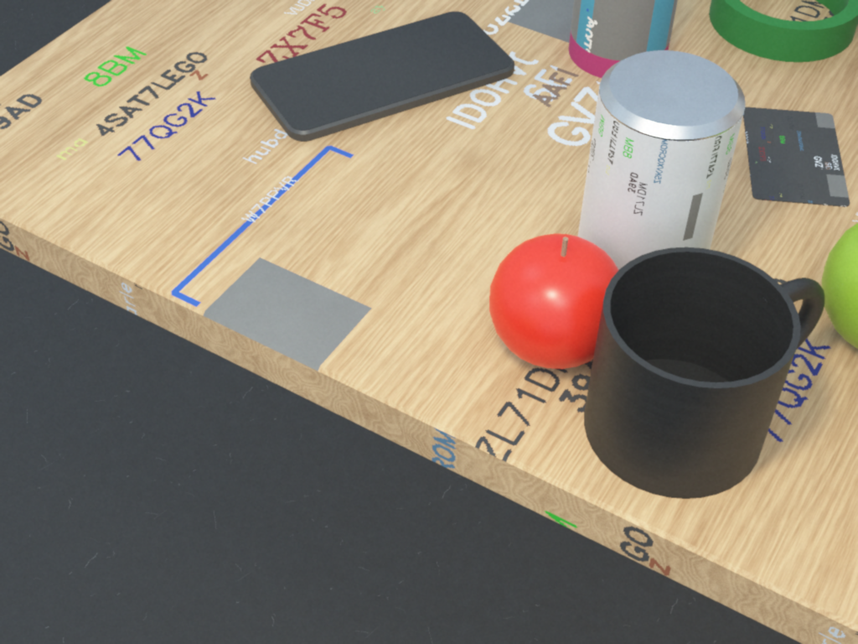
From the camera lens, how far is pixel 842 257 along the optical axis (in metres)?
0.59

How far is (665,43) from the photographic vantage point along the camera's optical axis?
2.514ft

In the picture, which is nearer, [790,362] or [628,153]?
[790,362]

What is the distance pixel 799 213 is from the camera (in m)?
0.69

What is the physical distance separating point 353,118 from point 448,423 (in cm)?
22.9

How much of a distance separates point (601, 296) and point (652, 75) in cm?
10.3

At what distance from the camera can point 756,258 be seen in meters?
0.66

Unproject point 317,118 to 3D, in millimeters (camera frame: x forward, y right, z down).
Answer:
(726, -65, -119)

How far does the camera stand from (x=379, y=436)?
152.0cm

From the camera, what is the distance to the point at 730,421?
0.52m

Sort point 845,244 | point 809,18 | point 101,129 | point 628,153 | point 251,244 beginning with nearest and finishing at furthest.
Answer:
point 628,153
point 845,244
point 251,244
point 101,129
point 809,18

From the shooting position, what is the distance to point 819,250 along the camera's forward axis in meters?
0.67

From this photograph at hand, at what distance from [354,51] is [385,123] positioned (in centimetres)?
6.6

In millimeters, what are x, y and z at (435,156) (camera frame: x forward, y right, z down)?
(717, 4, -96)

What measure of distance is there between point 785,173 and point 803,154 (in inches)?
0.88

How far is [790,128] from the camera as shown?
0.74 meters

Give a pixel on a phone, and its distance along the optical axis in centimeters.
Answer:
(379, 75), 75.7 centimeters

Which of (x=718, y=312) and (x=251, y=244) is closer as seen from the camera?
(x=718, y=312)

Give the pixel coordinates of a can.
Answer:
(659, 153)
